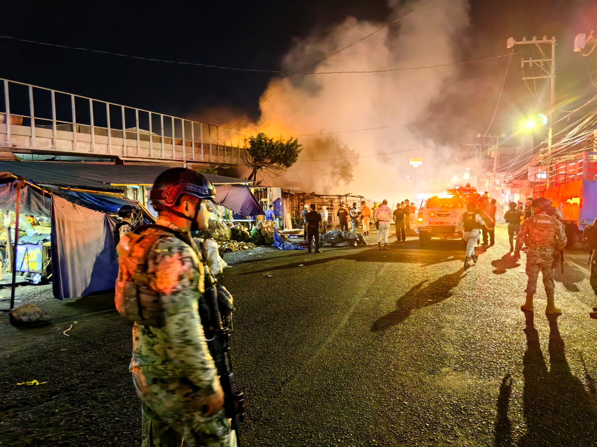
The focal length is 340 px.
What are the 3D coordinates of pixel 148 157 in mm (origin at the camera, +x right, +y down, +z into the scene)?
(-9765, -4306, 22219)

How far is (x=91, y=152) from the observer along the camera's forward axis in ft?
63.7

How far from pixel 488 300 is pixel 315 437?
498 cm

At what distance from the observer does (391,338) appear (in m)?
4.53

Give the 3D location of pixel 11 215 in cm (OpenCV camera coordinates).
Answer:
(-753, -22, 898)

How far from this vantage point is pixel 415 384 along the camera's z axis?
133 inches

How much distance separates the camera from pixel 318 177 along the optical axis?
179ft

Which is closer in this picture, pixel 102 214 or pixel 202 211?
pixel 202 211

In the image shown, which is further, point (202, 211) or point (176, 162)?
point (176, 162)

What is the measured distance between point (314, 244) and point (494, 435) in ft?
41.4

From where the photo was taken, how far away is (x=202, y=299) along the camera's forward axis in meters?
1.59

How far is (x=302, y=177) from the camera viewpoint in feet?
167

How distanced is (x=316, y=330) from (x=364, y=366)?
3.99ft

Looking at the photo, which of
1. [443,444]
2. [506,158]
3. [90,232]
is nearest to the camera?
[443,444]

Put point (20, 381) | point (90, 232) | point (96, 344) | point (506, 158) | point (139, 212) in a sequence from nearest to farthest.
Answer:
point (20, 381) < point (96, 344) < point (90, 232) < point (139, 212) < point (506, 158)

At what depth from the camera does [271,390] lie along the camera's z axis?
3.30 m

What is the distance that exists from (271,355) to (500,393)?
7.83 feet

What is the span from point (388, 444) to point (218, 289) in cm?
186

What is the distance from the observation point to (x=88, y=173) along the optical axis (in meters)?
9.05

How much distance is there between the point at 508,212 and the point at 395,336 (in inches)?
436

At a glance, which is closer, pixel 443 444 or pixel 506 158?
pixel 443 444

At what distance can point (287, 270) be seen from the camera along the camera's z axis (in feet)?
31.2

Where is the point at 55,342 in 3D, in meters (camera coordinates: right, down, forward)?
(-3.35, 1.64, 4.72)
